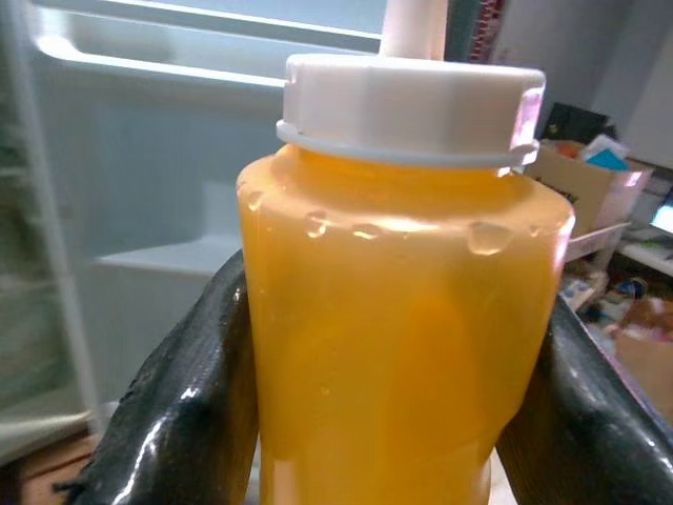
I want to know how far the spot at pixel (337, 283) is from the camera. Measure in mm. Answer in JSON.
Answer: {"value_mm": 56}
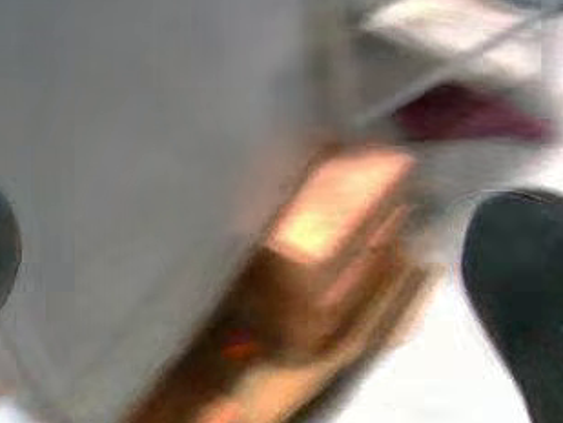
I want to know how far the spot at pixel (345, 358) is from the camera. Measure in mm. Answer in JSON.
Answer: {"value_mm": 955}
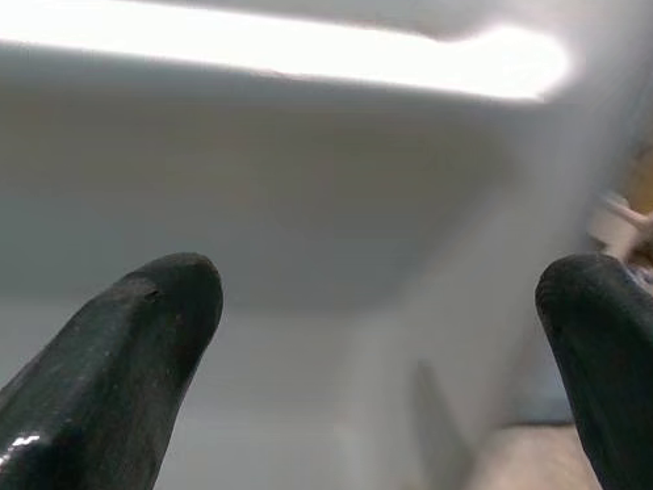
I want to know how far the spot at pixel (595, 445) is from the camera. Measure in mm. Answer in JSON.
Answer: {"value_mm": 80}
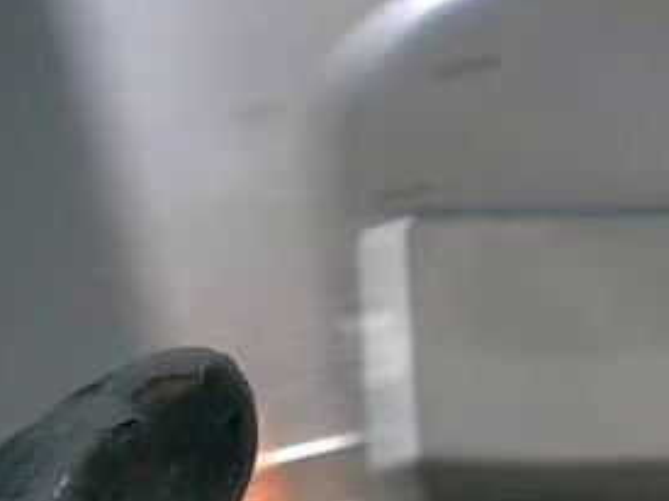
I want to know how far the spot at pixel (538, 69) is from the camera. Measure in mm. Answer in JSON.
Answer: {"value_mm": 383}
